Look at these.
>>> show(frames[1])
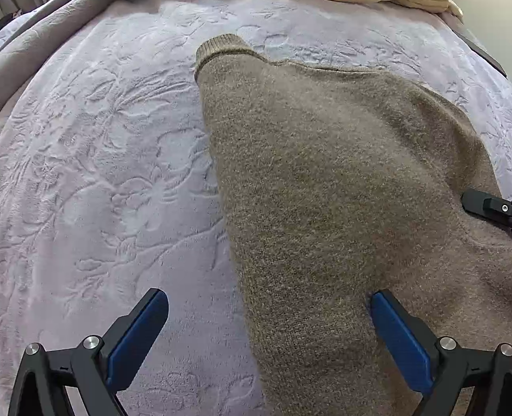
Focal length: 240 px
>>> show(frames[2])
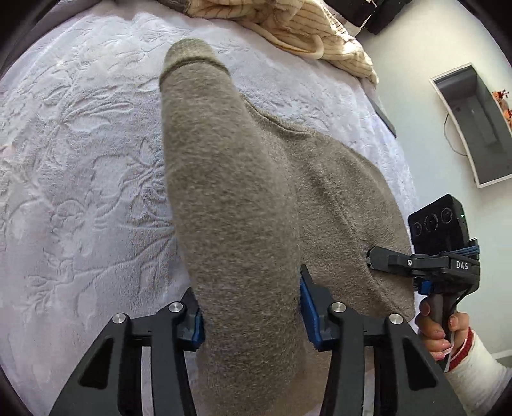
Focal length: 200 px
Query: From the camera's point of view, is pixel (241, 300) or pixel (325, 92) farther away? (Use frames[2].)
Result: Pixel (325, 92).
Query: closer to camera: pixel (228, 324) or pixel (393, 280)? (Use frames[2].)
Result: Pixel (228, 324).
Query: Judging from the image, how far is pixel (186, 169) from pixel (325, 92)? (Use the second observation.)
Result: 35.0 centimeters.
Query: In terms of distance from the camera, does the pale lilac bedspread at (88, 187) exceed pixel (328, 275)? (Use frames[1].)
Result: Yes.
